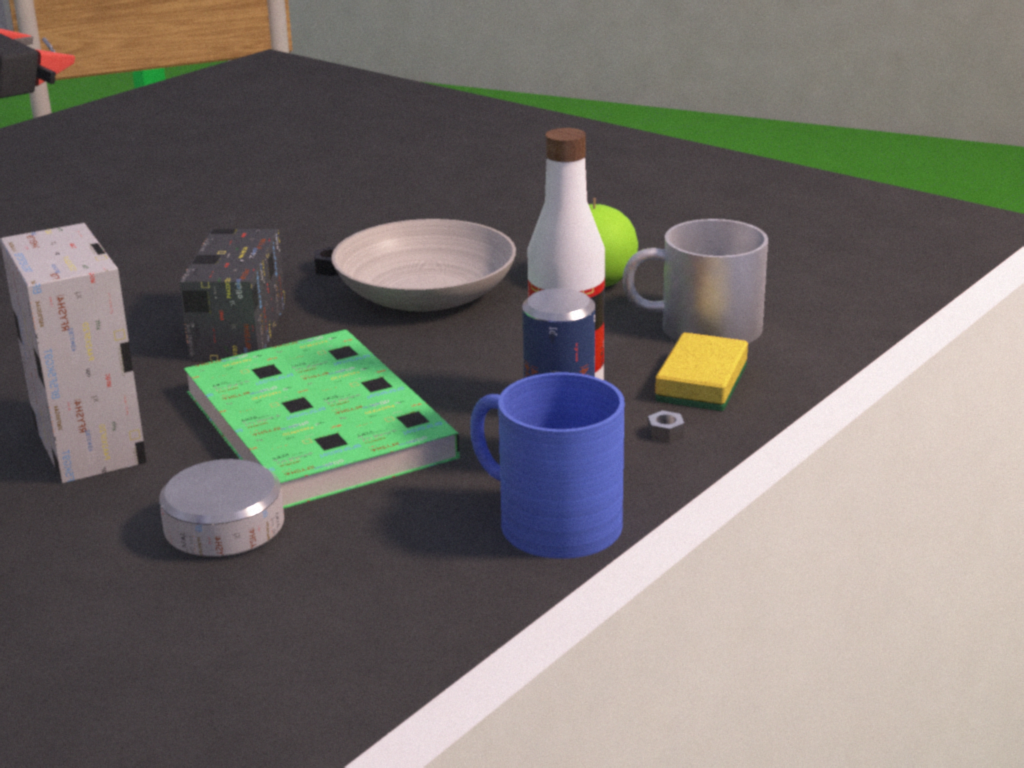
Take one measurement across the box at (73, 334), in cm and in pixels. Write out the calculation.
Real size ≈ 19.1 cm
Edges: (54, 228), (99, 473)
Size in pixels = √((99 − 54)² + (473 − 228)²) = 249 px
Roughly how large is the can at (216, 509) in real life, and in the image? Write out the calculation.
Real size ≈ 8.3 cm
Edges: (162, 516), (282, 501)
Size in pixels = √((282 − 162)² + (516 − 501)²) = 121 px
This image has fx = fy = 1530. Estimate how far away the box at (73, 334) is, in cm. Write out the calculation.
Distance from the camera = focal length × real size / size in pixels = 1530 × 19.1 / 249 = 117.4 cm
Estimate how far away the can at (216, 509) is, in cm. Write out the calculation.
Distance from the camera = focal length × real size / size in pixels = 1530 × 8.3 / 121 = 105.0 cm
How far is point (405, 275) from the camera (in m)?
1.490
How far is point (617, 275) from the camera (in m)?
1.436
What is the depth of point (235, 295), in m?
1.308
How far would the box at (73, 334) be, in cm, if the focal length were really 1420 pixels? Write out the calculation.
Distance from the camera = focal length × real size / size in pixels = 1420 × 19.1 / 249 = 108.9 cm
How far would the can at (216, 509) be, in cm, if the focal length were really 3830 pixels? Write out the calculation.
Distance from the camera = focal length × real size / size in pixels = 3830 × 8.3 / 121 = 262.7 cm
